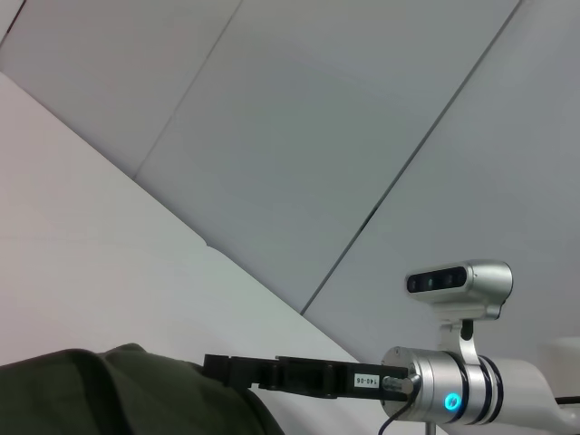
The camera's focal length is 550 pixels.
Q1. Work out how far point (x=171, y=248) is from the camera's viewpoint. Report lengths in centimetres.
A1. I'd estimate 76.6 centimetres.

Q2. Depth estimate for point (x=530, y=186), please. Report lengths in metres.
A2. Its depth is about 0.766 metres.

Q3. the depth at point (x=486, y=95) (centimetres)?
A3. Roughly 78.4 centimetres.

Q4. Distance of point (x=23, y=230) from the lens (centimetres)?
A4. Close to 54.5 centimetres.

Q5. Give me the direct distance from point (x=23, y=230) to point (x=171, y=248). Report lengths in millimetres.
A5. It's about 244 millimetres.

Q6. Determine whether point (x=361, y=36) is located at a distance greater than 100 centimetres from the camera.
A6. no

